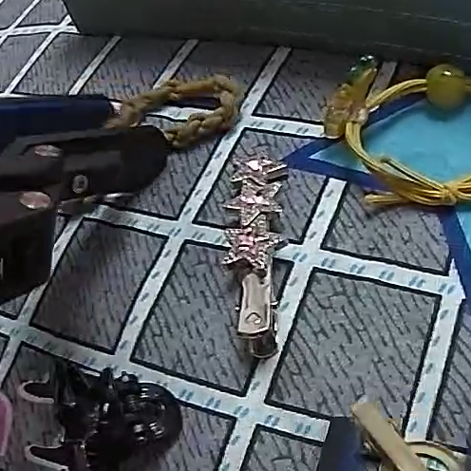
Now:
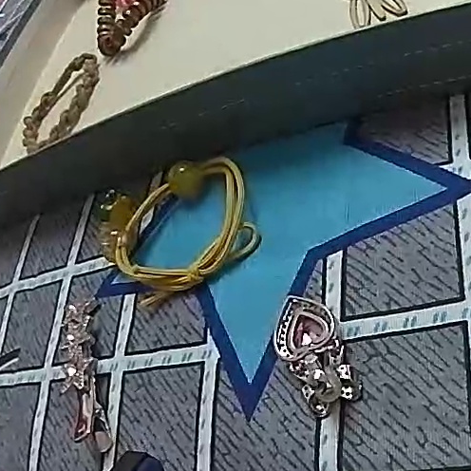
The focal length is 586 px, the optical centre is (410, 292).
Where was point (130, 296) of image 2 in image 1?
[338, 182]
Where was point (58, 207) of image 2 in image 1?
[222, 43]
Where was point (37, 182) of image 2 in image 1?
[235, 4]
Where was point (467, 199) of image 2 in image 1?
out of view
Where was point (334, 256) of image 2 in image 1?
out of view
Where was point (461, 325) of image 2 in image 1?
out of view
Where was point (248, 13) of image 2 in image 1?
out of view
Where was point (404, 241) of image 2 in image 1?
out of view
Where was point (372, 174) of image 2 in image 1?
out of view
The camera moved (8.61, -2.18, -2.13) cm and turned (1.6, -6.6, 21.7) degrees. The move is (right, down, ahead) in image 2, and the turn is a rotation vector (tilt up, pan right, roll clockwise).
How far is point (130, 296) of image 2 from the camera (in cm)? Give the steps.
Same point in image 1: (338, 182)
Lens distortion: too large to triangulate
Depth ≈ 18.7 cm
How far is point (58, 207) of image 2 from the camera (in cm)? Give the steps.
Same point in image 1: (222, 43)
Lens distortion: too large to triangulate
Depth ≈ 22.5 cm
